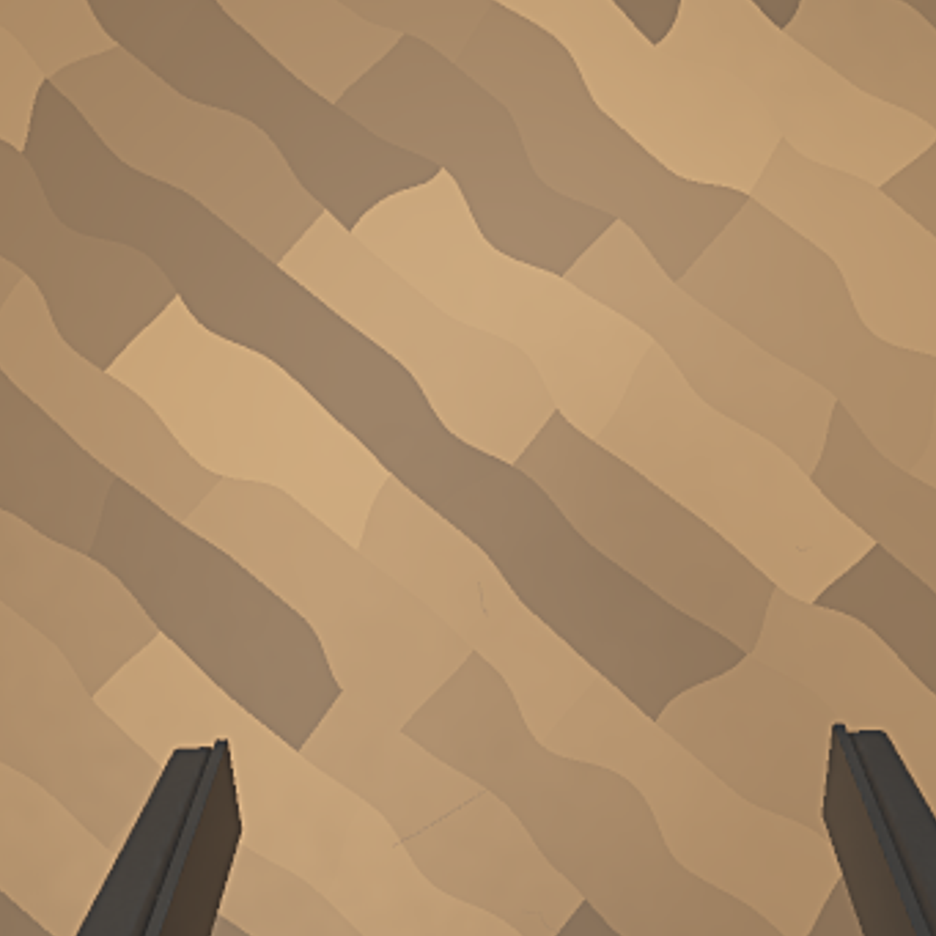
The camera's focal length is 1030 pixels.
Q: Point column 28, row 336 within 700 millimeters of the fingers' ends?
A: yes
